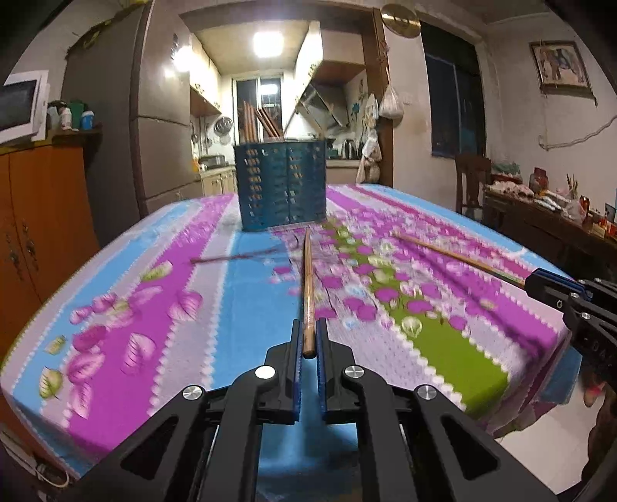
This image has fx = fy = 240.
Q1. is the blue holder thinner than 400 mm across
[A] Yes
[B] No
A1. A

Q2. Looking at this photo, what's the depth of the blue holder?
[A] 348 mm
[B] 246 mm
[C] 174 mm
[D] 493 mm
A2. A

